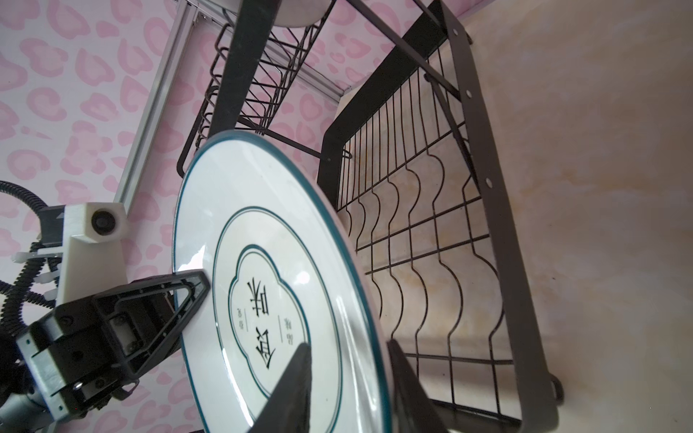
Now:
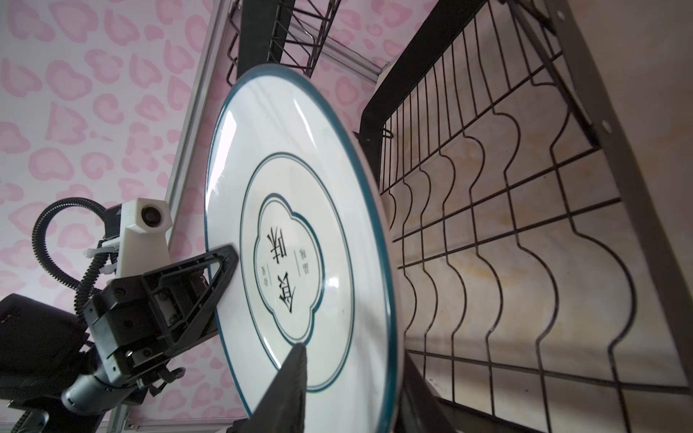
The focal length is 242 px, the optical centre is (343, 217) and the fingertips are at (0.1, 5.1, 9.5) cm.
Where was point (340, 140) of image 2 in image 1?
[318, 210]
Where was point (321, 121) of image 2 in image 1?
[299, 191]
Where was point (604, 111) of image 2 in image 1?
[490, 170]
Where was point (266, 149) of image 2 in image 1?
[244, 201]
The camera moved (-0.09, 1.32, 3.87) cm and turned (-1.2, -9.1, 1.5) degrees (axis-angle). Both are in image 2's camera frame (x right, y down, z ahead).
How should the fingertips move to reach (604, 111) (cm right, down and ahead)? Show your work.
Same point in image 1: (490, 170)
Lens distortion: small
Corrected for the turn = (490, 170) rotated by (1.2, 9.1, -1.5) degrees = (548, 154)
Parallax in x = 548 - 604 = -56 px
Pixels from centre = 548 - 343 = 205 px
Depth = (focal length * move right - pixels from centre * move ahead) / parallax = (242 * (-0.09) - 205 * 3.87) / (-56) = (-21.78 - 793.35) / (-56) = -815.13 / (-56) = 14.6 cm
Right of the camera: about 15.8 cm
Down from the camera: about -6.0 cm
Offset = (right, down, depth) - fingertips = (15.8, -6.0, 14.6) - (0.1, 5.1, 9.5) = (15.7, -11.1, 5.1) cm
Between the fingers? no
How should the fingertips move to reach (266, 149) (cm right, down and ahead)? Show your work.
Same point in image 1: (244, 201)
Lens distortion: small, but non-square pixels can throw off triangulation
Depth: about 13.6 cm
Right of the camera: about -4.4 cm
Down from the camera: about -3.6 cm
Offset = (right, down, depth) - fingertips = (-4.4, -3.6, 13.6) - (0.1, 5.1, 9.5) = (-4.5, -8.7, 4.1) cm
Between the fingers? no
